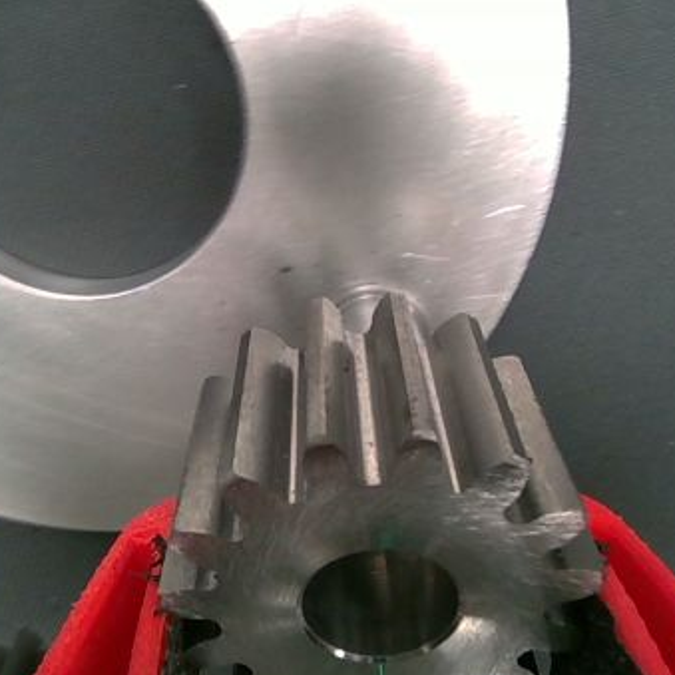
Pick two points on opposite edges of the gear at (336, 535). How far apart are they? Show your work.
True size ≈ 4.1 cm
Opposite edges: (171, 608), (550, 442)
Size in pixels = √((550 − 171)² + (608 − 442)²) = 414 px
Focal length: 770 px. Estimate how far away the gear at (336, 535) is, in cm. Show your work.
Depth = focal length × true size / size in pixels = 770 × 4.1 / 414 = 7.6 cm
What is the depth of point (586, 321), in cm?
11.8
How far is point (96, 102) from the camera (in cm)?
10.4
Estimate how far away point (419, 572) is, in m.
0.077
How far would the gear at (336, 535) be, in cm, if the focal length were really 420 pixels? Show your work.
Depth = focal length × true size / size in pixels = 420 × 4.1 / 414 = 4.2 cm
